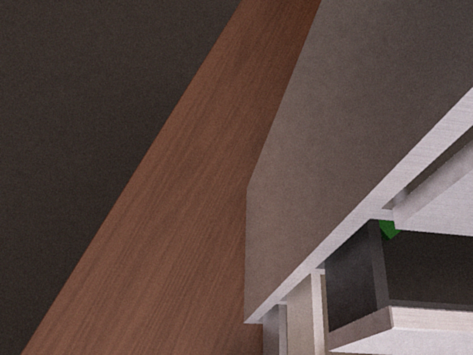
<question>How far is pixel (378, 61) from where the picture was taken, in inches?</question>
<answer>9.1 in</answer>
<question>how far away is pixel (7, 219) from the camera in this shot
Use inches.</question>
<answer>53.6 in</answer>
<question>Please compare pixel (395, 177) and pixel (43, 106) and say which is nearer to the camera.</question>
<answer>Pixel (395, 177)</answer>
